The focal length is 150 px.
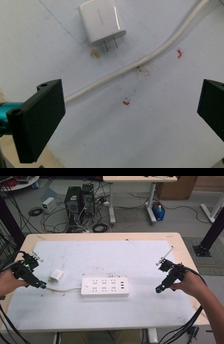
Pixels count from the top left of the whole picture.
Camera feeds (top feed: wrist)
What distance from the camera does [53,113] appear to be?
0.288 feet

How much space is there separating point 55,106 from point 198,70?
182mm

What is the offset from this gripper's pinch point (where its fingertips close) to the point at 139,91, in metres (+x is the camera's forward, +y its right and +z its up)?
(0.092, 0.023, -0.004)

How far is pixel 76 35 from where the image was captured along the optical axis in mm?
212

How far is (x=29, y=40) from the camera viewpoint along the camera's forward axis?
0.723ft

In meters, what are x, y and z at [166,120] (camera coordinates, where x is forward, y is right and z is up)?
(0.201, 0.073, -0.049)

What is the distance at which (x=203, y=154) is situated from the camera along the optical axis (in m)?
0.197

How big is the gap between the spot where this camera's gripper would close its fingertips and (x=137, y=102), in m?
0.096

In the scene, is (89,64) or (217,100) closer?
(217,100)

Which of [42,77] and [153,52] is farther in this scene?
[42,77]

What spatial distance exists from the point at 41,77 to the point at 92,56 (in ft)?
0.266

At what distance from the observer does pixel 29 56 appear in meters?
0.222

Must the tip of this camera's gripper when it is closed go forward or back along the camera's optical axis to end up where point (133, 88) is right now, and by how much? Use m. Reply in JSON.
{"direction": "forward", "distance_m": 0.093}

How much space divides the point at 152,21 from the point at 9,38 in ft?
0.675

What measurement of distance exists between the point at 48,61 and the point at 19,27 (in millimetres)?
66

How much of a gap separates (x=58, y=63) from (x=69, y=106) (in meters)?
0.062

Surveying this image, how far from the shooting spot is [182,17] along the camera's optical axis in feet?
0.637

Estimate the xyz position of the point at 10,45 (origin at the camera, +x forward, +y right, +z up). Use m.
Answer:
(0.224, -0.148, 0.056)

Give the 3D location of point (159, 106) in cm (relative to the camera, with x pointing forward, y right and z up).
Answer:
(20.1, 6.5, -3.1)

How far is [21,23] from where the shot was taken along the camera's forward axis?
0.220 m

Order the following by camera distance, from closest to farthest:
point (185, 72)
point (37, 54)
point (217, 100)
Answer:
point (217, 100)
point (185, 72)
point (37, 54)

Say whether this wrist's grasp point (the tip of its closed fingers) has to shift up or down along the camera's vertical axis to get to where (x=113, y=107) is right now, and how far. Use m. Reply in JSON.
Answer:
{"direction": "down", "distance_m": 0.026}

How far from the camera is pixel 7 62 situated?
8.89 inches

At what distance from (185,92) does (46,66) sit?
0.195 m

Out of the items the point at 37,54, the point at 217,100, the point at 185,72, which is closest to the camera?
the point at 217,100

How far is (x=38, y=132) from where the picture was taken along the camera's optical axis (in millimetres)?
73
